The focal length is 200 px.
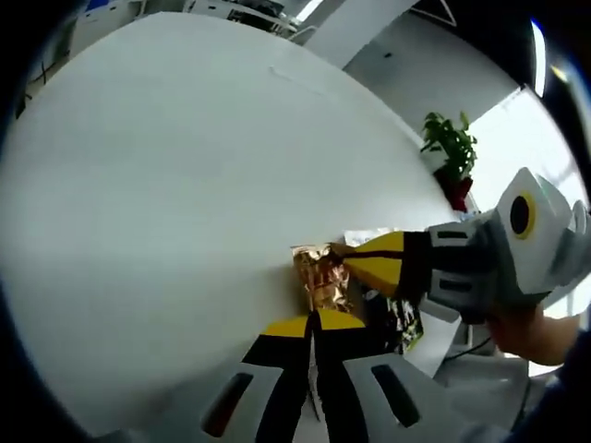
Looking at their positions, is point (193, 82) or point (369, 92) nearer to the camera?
point (193, 82)

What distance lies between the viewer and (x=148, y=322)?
0.071 metres

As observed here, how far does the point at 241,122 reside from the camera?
0.179 metres

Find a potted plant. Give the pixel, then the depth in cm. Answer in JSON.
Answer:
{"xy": [450, 152], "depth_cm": 67.4}

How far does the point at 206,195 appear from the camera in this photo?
126 mm

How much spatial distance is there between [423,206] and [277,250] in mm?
424

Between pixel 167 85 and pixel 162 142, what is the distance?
0.337ft

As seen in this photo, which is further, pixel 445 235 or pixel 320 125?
pixel 320 125

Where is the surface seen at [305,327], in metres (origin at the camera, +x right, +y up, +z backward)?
(0.003, -0.054, -0.090)

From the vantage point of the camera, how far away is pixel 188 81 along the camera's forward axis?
0.163 metres

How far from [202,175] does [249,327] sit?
0.360 ft

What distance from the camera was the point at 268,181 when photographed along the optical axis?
0.164m

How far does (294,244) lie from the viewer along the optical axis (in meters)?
0.150

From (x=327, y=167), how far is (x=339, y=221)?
0.237 ft

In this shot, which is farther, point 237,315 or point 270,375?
point 237,315

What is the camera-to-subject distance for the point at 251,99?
8.26 inches

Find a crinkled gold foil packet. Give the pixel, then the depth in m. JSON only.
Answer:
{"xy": [319, 280], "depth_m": 0.131}

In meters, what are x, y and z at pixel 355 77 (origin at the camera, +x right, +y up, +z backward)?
(0.954, 2.453, -2.563)

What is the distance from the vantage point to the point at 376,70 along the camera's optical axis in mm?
2254

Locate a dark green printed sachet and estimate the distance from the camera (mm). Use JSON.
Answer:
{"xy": [399, 319], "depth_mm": 176}

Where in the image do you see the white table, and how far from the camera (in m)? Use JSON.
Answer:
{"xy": [166, 184], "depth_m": 0.111}
